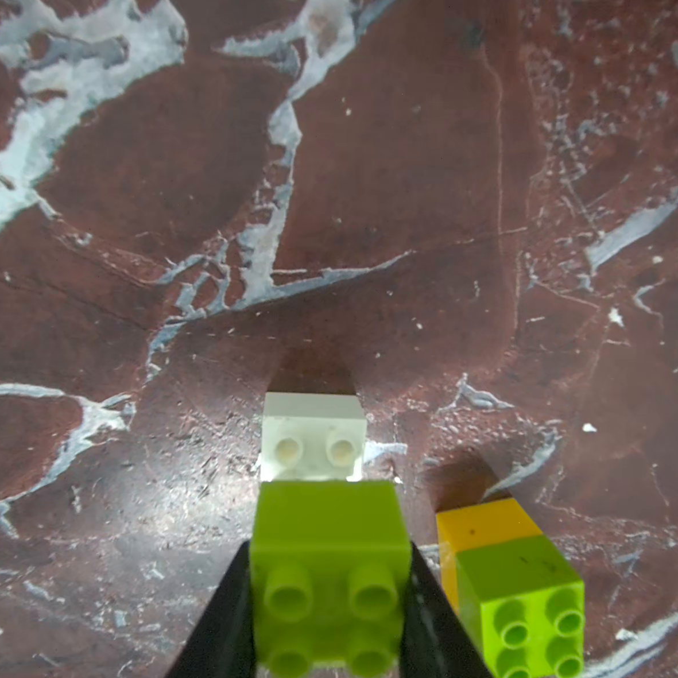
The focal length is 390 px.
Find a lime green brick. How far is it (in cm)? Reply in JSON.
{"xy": [332, 541], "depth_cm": 7.5}
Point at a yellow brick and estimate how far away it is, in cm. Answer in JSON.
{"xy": [473, 527], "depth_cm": 14.1}
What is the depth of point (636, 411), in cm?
14.8
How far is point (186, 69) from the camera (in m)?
0.110
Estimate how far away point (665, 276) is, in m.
0.136
